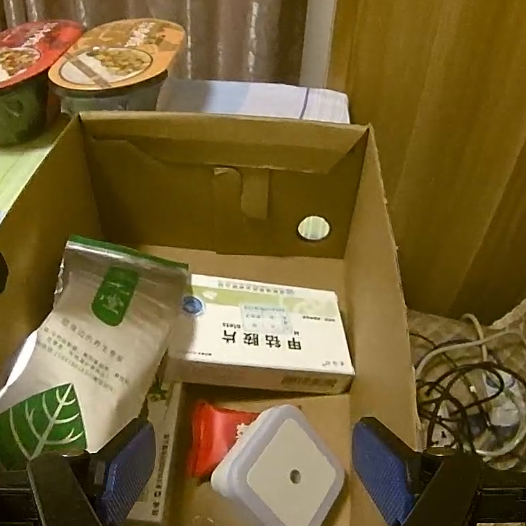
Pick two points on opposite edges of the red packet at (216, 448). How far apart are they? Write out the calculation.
Physical size: about 4.1 cm
Opposite edges: (210, 474), (226, 408)
Size in pixels = sqrt((226 - 210)^2 + (474 - 408)^2) = 68 px
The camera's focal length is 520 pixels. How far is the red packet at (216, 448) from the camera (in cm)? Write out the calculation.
Distance from the camera = focal length * physical size / size in pixels = 520 * 4.1 / 68 = 31.4 cm
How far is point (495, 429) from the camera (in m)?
0.644
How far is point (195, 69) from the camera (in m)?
1.443
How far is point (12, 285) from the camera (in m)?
0.279
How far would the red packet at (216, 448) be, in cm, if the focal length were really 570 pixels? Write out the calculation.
Distance from the camera = focal length * physical size / size in pixels = 570 * 4.1 / 68 = 34.4 cm
